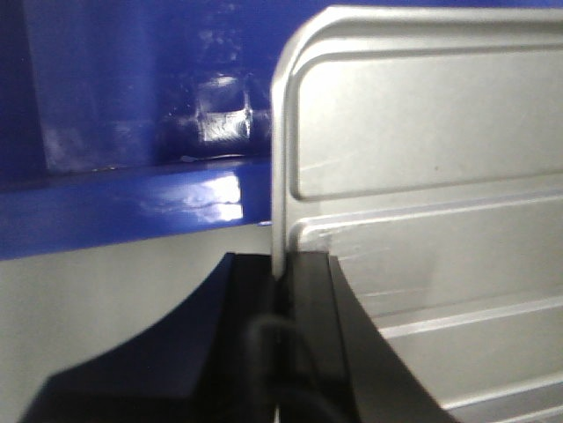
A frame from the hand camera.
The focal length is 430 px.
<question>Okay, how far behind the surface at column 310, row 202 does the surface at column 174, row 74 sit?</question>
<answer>Close to 161 millimeters.</answer>
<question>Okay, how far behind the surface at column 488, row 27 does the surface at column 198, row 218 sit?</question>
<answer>Close to 26 millimeters.</answer>
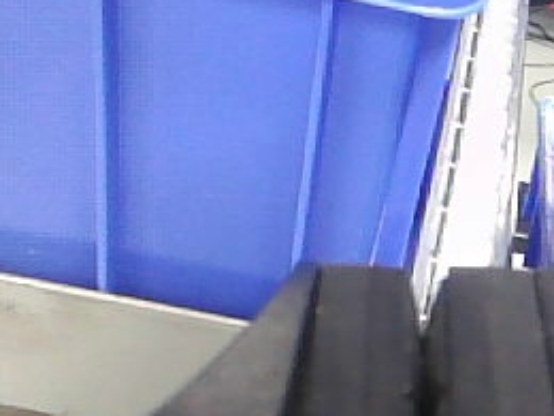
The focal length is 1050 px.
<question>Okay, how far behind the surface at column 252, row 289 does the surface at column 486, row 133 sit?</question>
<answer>Close to 90 millimeters.</answer>
